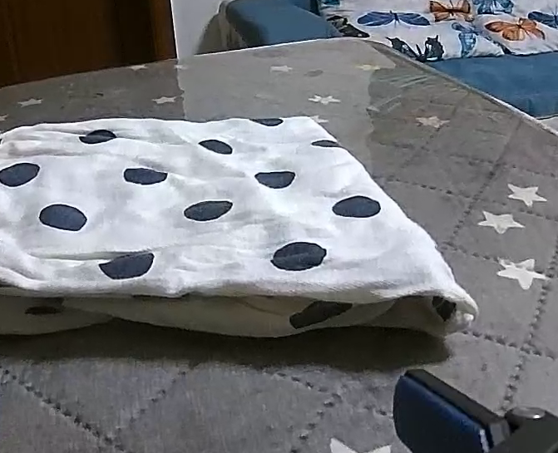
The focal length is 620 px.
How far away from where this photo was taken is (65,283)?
0.212m

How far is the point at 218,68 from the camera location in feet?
1.996

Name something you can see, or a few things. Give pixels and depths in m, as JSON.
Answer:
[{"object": "garment", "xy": [145, 223], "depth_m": 0.251}]

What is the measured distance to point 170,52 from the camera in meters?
2.201

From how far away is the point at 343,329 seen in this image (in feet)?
0.742

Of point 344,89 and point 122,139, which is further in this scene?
point 344,89

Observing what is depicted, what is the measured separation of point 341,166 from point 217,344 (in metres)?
0.120

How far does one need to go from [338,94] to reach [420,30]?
5.373 feet

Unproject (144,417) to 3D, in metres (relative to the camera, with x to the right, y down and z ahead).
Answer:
(-0.042, 0.061, 0.187)

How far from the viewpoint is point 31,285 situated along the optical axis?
0.690ft

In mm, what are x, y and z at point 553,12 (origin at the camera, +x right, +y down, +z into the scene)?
(1097, -824, 2157)

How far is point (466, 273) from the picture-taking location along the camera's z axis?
255mm

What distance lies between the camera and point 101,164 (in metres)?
0.292

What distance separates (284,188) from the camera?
0.928 ft

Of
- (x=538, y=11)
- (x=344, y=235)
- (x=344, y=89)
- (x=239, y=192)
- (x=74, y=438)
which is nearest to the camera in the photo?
(x=74, y=438)

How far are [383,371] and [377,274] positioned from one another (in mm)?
33

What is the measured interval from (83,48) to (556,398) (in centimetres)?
242.9

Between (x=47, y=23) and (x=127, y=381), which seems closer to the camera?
(x=127, y=381)
